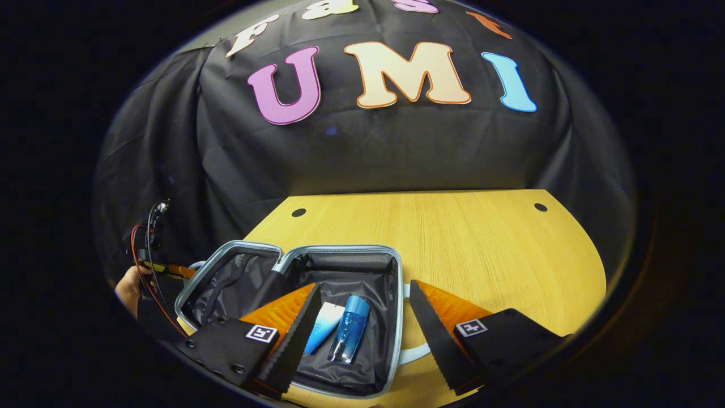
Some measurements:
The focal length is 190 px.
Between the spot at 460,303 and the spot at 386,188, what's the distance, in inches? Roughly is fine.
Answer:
23 inches
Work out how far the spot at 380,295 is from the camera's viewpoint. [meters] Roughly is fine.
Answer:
0.30 meters
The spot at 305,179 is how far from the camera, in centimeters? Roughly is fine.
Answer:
67 centimeters
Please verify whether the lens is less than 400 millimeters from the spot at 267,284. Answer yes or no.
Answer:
yes
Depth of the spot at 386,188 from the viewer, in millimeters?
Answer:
653 millimeters
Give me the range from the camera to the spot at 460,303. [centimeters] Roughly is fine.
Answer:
10 centimeters
